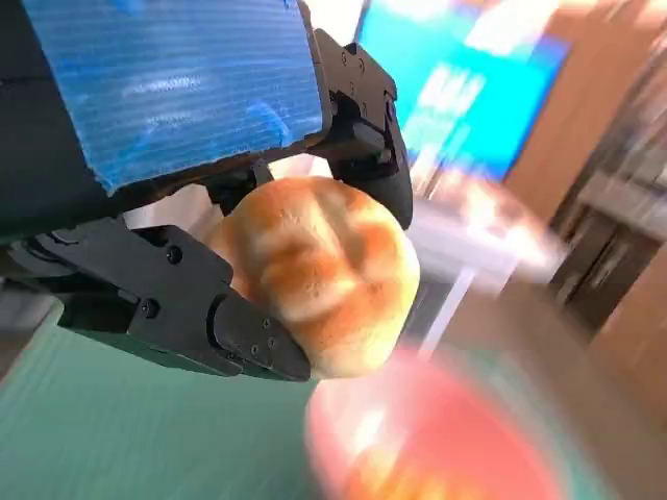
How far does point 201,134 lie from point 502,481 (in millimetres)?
364

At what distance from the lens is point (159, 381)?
1.206 feet

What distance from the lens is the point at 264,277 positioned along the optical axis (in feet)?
0.364

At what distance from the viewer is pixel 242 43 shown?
0.064 m

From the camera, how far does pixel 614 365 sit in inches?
86.27

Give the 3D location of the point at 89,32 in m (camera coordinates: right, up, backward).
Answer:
(-0.029, 0.027, -0.049)

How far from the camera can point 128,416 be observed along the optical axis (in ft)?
1.075

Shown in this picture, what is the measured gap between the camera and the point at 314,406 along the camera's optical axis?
28.1 centimetres

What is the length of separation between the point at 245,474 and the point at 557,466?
34.8 centimetres

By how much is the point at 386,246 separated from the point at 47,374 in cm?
34.2

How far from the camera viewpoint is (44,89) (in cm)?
4.8

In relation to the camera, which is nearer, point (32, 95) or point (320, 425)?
point (32, 95)

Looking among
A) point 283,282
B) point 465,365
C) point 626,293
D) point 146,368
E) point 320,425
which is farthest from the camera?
point 626,293

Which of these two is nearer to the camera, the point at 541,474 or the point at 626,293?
the point at 541,474

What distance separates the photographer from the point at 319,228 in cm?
11.6

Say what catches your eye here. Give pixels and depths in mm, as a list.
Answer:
- round bread roll (318, 272): 109 mm

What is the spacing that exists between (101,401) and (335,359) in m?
0.298

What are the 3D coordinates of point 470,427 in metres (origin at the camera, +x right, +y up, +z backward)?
(0.123, -0.156, -0.362)
